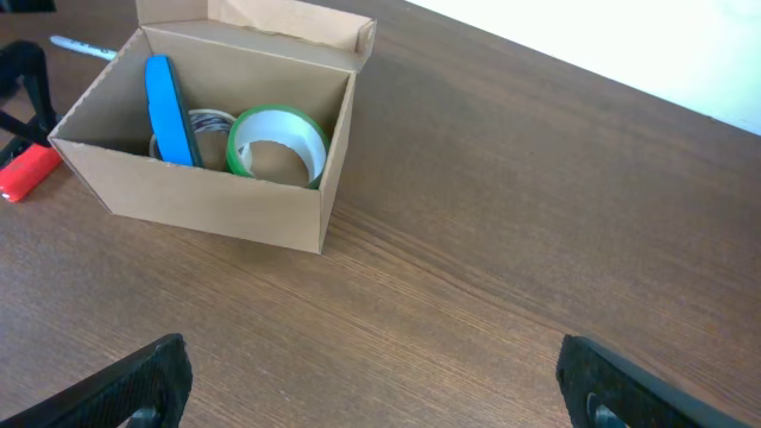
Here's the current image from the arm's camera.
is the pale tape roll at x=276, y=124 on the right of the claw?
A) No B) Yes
A
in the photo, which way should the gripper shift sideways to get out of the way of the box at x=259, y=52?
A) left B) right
B
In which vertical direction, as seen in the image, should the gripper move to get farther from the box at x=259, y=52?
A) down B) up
A
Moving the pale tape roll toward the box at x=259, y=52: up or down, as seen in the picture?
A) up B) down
A
